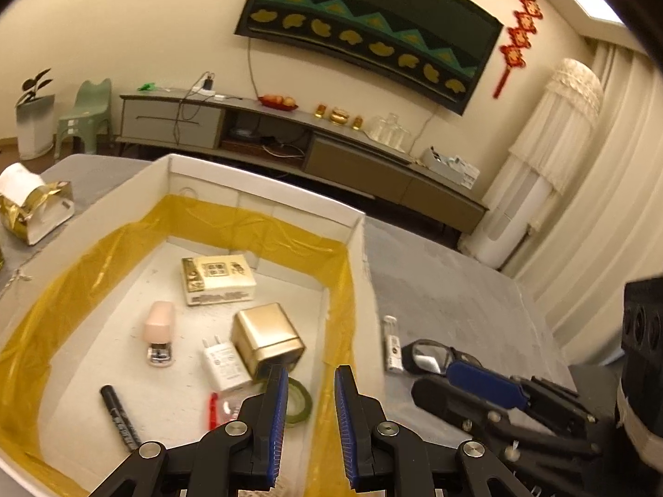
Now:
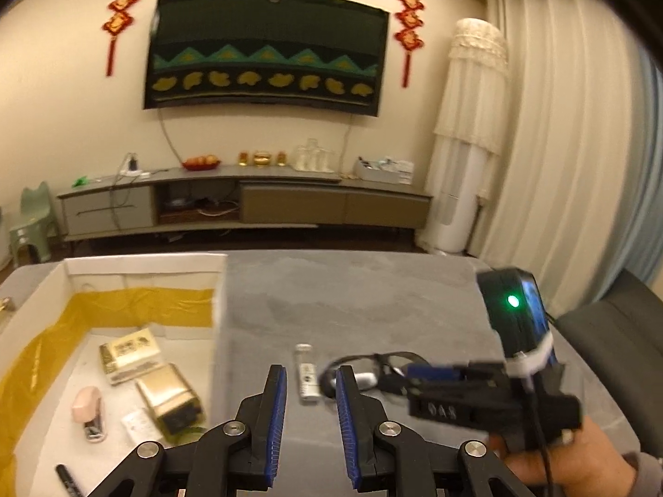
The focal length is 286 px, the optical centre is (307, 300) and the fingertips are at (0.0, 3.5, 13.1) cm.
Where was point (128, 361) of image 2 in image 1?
[218, 285]
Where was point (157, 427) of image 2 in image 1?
[247, 368]
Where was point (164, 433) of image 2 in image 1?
[252, 376]
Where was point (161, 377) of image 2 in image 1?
[268, 316]
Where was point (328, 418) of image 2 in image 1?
[406, 393]
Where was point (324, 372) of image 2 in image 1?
[407, 349]
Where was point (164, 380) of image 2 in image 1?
[271, 320]
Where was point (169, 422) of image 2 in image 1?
[264, 367]
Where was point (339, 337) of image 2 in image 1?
[417, 319]
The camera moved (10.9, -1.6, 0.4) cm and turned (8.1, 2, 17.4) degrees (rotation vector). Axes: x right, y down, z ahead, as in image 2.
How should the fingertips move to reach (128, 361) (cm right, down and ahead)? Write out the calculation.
In image 1: (218, 285)
Lens distortion: too large to triangulate
Estimated depth: about 27.0 cm
Right of the camera: about -20.2 cm
Down from the camera: about 6.9 cm
Offset = (right, down, depth) - fingertips = (-20.2, 6.9, 27.0) - (0.0, 3.5, 13.1) = (-20.2, 3.4, 13.9) cm
Between the fingers? no
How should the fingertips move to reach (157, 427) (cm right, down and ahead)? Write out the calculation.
In image 1: (247, 368)
Lens distortion: too large to triangulate
Estimated depth: about 22.0 cm
Right of the camera: about -13.9 cm
Down from the camera: about 11.8 cm
Offset = (right, down, depth) - fingertips = (-13.9, 11.8, 22.0) - (0.0, 3.5, 13.1) = (-13.9, 8.3, 8.9) cm
Between the fingers? no
